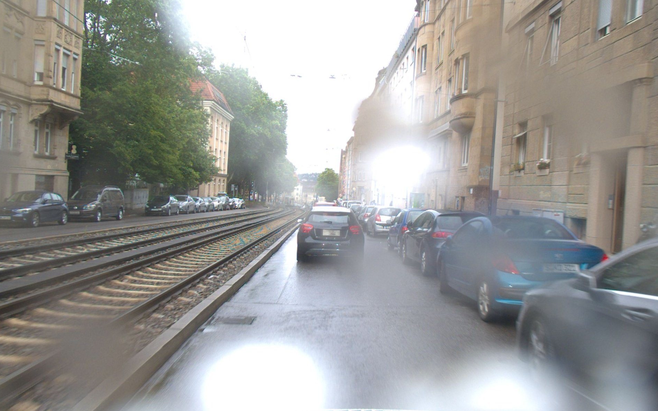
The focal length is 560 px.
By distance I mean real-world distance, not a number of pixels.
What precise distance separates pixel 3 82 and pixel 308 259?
21.9 m

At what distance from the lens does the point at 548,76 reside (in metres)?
17.4

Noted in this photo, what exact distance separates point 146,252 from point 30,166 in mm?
20811

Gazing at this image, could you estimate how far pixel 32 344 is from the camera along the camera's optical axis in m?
5.95

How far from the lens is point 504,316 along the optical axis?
24.2 ft

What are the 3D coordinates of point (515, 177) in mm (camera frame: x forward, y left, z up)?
(20148, -6760, 960)

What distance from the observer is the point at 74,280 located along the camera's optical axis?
387 inches

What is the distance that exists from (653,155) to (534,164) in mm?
6770

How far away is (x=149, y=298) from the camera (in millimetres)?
8877

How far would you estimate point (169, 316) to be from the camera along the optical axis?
289 inches

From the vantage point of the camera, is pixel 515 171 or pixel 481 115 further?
pixel 481 115

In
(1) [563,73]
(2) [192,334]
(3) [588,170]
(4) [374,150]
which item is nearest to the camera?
(2) [192,334]

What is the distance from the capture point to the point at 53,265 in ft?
36.5

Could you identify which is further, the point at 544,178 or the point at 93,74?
the point at 93,74

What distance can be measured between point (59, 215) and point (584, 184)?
21.1 metres

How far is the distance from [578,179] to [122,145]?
29.3 metres

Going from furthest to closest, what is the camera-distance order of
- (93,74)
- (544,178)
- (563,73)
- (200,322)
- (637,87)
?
(93,74), (544,178), (563,73), (637,87), (200,322)

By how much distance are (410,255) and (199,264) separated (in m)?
5.37

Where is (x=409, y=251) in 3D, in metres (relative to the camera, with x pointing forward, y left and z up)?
(14.50, -2.11, -1.15)

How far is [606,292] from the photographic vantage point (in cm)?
393

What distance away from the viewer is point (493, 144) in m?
24.8

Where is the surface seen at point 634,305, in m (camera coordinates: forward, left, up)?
(3.59, -1.98, -0.61)

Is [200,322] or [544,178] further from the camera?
[544,178]
